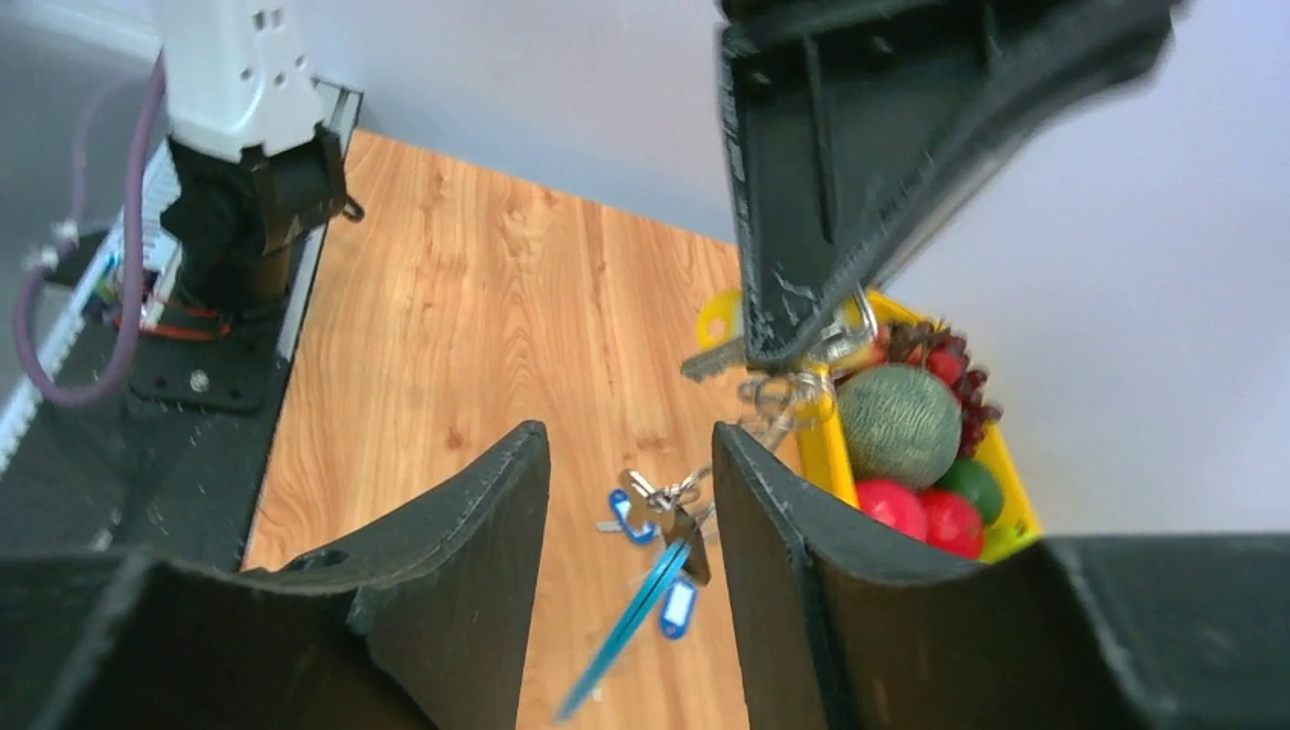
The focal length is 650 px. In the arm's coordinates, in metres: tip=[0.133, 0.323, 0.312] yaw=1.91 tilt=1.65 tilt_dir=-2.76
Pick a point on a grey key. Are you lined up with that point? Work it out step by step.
Grey key: at (718, 358)
Going straight down, the gripper lands: below the picture
Error right in the picture ≈ 0.027 m
Error up in the picture ≈ 0.034 m
Picture right, in the arm's axes = (cos(yaw), sin(yaw)) = (cos(1.91), sin(1.91)) = (-0.333, 0.943)
Picture up, in the arm's axes = (-sin(yaw), cos(yaw)) = (-0.943, -0.333)
Move = error right × picture right + error up × picture up = 0.027 × (-0.333, 0.943) + 0.034 × (-0.943, -0.333) = (-0.041, 0.014) m
New position = tip + move = (0.133, 0.323) + (-0.041, 0.014) = (0.092, 0.337) m
Distance to move = √((-0.041)² + 0.014²) = 0.043 m
Lined up (within 0.02 m)? 0.043 ≥ 0.02, so no
